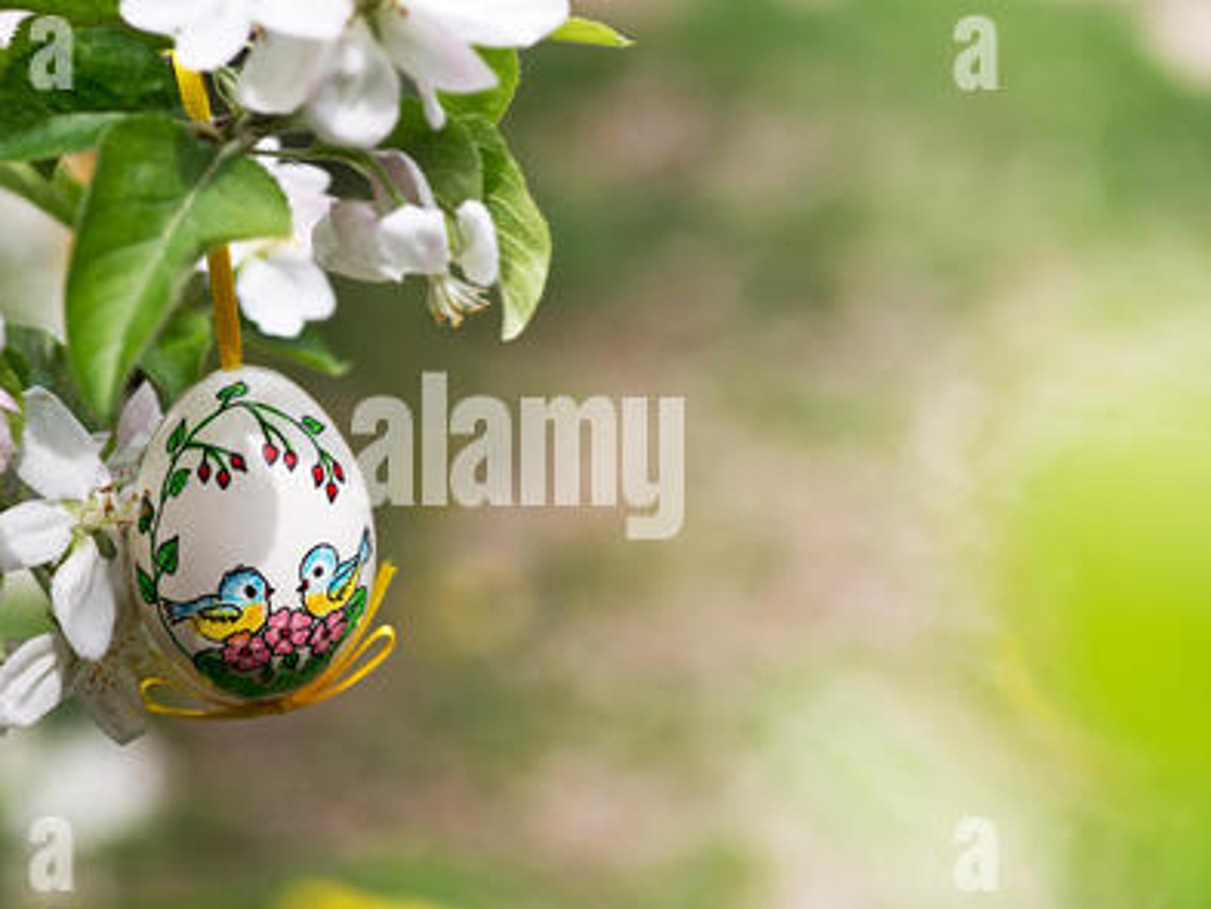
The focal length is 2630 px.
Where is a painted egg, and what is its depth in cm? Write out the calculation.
Position in the image: (251, 537)
Edge pixels: (244, 368), (254, 701)
Size in the image = sqrt((254 - 244)**2 + (701 - 368)**2) = 333 px
True size ~ 6.0 cm
Distance = focal length * true size / size in the image = 2630 * 6.0 / 333 = 47.4 cm
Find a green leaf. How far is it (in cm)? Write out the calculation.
Position in the image: (152, 241)
Edge pixels: (75, 377), (211, 146)
Size in the image = sqrt((211 - 75)**2 + (377 - 146)**2) = 268 px
True size ~ 4.2 cm
Distance = focal length * true size / size in the image = 2630 * 4.2 / 268 = 41.2 cm
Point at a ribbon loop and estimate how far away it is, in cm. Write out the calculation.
Position in the image: (220, 254)
Edge pixels: (174, 57), (235, 368)
Size in the image = sqrt((235 - 174)**2 + (368 - 57)**2) = 317 px
True size ~ 5.8 cm
Distance = focal length * true size / size in the image = 2630 * 5.8 / 317 = 48.1 cm
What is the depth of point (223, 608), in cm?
46.8
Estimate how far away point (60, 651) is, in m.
0.464
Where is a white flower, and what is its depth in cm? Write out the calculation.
Position in the image: (69, 516)
Edge pixels: (72, 414), (72, 648)
Size in the image = 648 - 414 = 234 px
True size ~ 4.1 cm
Distance = focal length * true size / size in the image = 2630 * 4.1 / 234 = 46.1 cm
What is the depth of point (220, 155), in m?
0.422
